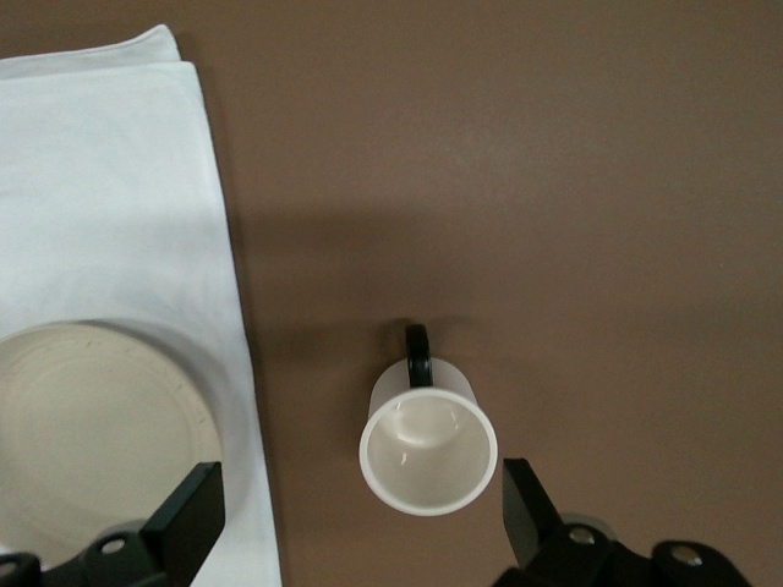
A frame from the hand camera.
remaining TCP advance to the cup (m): 0.23
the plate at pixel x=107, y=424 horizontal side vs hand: left
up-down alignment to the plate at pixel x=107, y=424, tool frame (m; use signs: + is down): 0.08
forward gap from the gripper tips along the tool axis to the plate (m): 0.23
